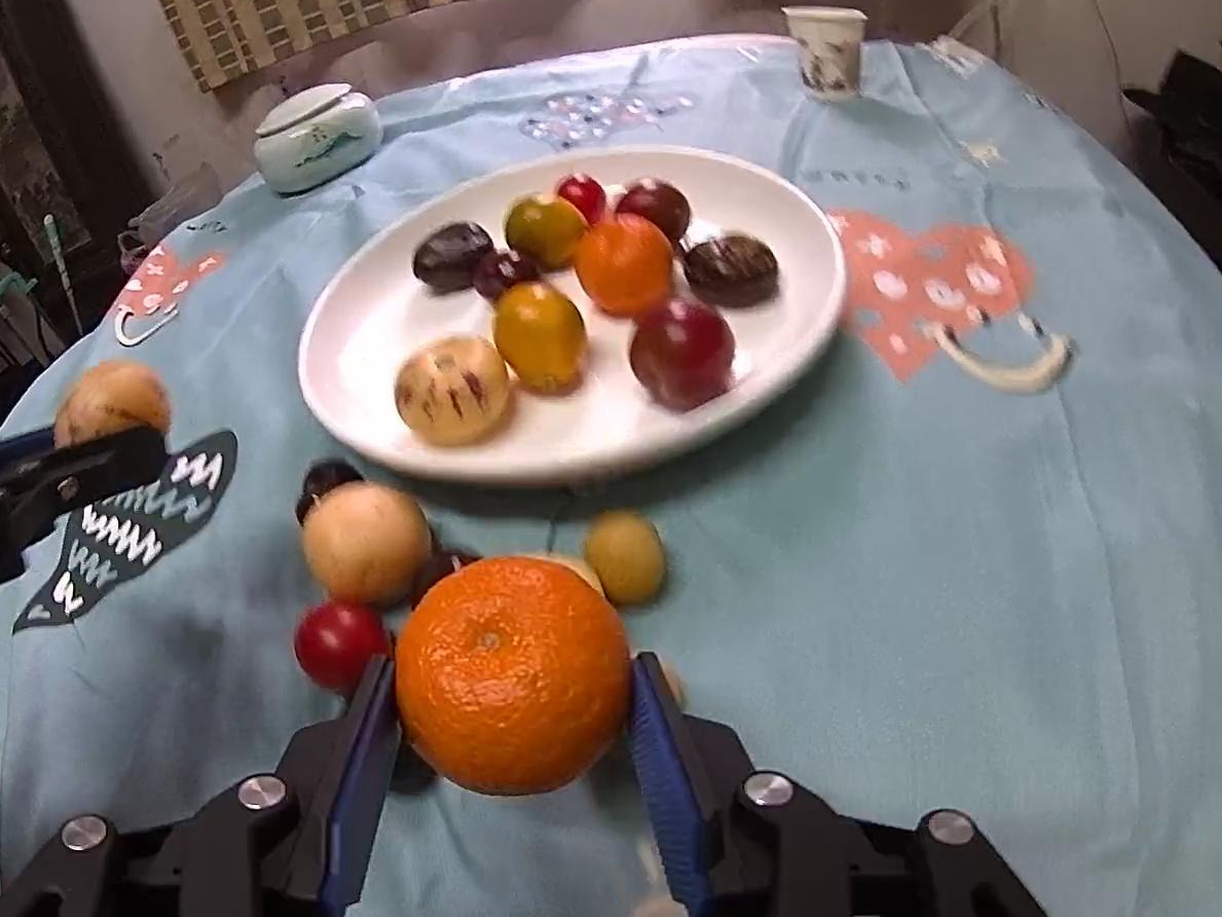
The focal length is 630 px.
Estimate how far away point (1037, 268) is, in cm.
23.0
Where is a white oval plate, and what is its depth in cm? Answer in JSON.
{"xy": [374, 315], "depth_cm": 32.5}
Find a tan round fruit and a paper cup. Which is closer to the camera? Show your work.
Tan round fruit: pixel (369, 542), depth: about 20.3 cm
Paper cup: pixel (825, 32), depth: about 36.1 cm
Compare the depths: 20.3 < 36.1
Closer: tan round fruit
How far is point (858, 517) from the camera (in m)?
0.192
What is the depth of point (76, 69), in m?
0.999
